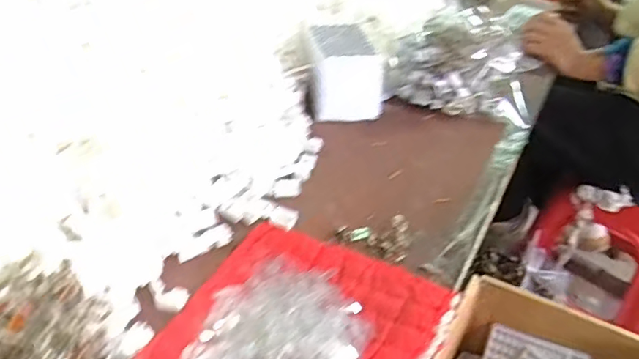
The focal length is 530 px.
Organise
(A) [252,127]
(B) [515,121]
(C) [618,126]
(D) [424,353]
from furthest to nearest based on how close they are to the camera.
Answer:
(C) [618,126] > (B) [515,121] > (A) [252,127] > (D) [424,353]

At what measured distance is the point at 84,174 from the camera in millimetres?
562

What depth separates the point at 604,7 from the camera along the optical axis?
1194 mm

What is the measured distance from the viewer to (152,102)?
64.6 cm

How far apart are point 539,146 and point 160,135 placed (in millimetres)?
881

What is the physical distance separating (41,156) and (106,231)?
0.332 feet

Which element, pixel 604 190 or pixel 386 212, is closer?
pixel 386 212

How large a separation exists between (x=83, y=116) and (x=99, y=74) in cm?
6.0

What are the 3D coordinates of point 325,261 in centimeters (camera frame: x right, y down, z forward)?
(0.7, 8.7, 55.5)

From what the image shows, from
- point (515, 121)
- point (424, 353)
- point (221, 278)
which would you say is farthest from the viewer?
point (515, 121)

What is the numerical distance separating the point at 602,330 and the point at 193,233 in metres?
0.640

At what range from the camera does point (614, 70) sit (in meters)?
0.921

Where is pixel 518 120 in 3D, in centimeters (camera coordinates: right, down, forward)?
(30.5, -9.0, 79.8)

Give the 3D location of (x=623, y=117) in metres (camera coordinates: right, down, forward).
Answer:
(0.582, -0.118, 0.986)

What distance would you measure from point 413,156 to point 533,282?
587 mm

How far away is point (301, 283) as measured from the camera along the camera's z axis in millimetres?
527

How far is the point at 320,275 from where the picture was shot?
21.19 inches

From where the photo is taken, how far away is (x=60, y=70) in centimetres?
59.7

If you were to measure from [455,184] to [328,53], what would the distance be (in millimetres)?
262

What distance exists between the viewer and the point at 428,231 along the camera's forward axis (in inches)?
24.27

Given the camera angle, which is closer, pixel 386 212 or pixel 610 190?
pixel 386 212

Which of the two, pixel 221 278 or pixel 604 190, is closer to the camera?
pixel 221 278

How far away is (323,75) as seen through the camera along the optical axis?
2.513 ft
